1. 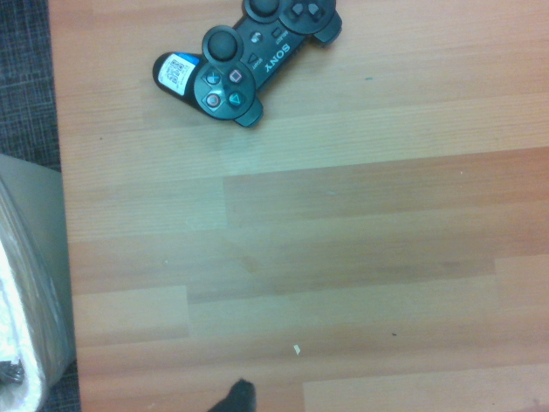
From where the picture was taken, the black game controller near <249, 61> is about 45.1 cm away.
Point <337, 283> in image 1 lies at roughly 48.7 cm from the camera.
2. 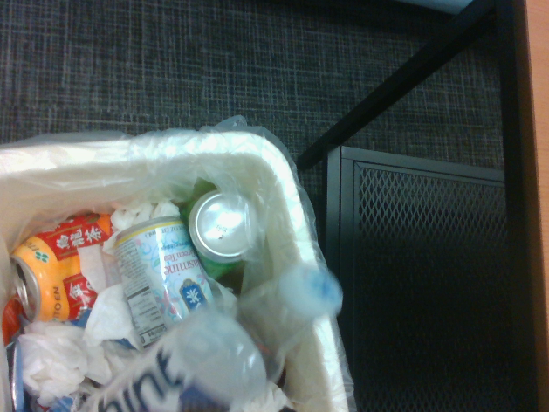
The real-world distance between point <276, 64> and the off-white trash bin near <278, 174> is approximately 52.1 cm.
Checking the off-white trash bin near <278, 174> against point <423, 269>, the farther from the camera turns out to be point <423, 269>.
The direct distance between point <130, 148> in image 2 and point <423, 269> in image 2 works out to 47.9 cm.
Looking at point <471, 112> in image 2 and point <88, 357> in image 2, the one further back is point <471, 112> in image 2.
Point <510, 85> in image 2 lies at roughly 38.9 cm from the camera.
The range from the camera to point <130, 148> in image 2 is 37.5 cm.
